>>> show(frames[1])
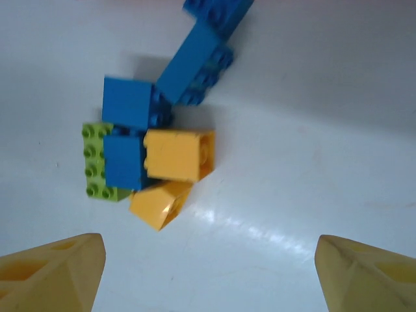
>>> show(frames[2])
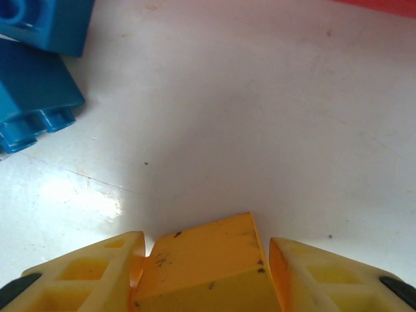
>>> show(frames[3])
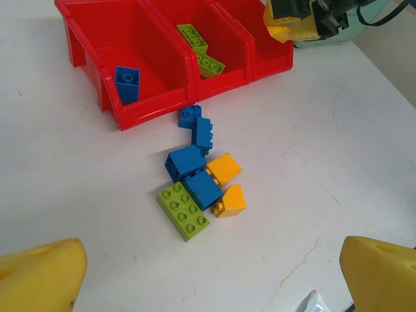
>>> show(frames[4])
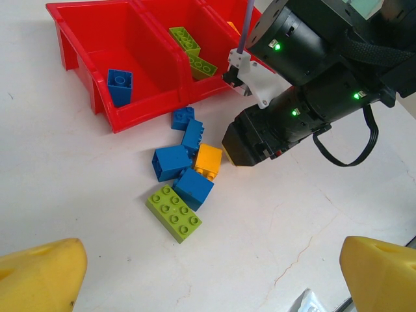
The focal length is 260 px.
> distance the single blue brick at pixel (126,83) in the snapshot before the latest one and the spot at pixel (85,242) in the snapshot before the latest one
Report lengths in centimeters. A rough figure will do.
20
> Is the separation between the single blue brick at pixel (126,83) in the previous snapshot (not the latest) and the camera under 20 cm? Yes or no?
no
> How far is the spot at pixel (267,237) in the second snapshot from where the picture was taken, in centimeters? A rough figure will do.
10
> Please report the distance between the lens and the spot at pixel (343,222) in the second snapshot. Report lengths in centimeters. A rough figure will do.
10
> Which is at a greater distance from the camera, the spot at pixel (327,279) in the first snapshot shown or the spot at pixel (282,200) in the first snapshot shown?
spot at pixel (282,200) in the first snapshot shown
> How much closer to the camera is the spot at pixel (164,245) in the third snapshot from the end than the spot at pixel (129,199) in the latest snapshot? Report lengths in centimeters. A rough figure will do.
21
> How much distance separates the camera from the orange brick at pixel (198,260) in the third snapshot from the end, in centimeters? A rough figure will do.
8
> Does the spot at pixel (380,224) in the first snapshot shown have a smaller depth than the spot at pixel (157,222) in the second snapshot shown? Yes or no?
no
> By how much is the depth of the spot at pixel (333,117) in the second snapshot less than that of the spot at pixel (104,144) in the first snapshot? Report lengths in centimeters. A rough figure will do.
10
